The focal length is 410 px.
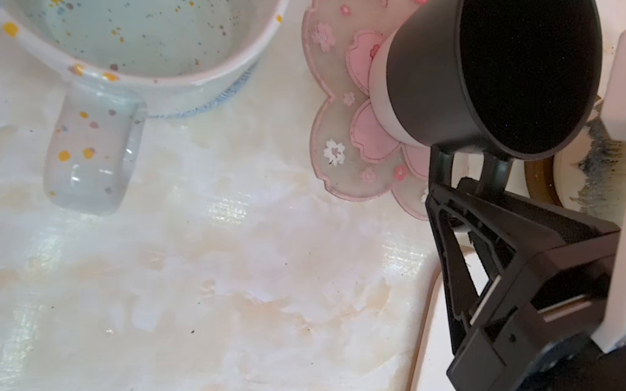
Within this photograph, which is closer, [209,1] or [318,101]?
[209,1]

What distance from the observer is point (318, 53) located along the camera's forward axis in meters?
0.247

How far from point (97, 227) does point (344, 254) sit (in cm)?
13.0

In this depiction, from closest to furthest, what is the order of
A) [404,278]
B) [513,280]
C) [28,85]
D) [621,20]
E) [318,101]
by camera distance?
[513,280] → [28,85] → [318,101] → [404,278] → [621,20]

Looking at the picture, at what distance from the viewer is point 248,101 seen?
235mm

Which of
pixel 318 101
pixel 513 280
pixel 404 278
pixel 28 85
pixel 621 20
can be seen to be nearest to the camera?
pixel 513 280

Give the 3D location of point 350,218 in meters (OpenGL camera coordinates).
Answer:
(0.026, -0.014, -0.257)

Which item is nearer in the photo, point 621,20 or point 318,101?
point 318,101

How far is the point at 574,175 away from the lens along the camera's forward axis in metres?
0.261

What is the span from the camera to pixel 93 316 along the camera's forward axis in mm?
216

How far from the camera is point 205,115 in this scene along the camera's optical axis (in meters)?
0.229

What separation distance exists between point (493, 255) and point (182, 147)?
6.36 inches

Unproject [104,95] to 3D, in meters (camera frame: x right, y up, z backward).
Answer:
(-0.059, 0.027, -0.135)

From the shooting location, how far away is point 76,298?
0.214 m

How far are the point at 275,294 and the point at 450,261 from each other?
11.1 centimetres

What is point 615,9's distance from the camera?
332 millimetres

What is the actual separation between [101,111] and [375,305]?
0.189m

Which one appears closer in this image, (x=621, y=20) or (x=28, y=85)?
(x=28, y=85)

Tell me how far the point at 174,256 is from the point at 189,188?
3.4cm

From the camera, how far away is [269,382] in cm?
24.4

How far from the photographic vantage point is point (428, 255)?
0.277 meters

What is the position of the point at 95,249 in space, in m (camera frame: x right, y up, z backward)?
(-0.101, -0.025, -0.216)
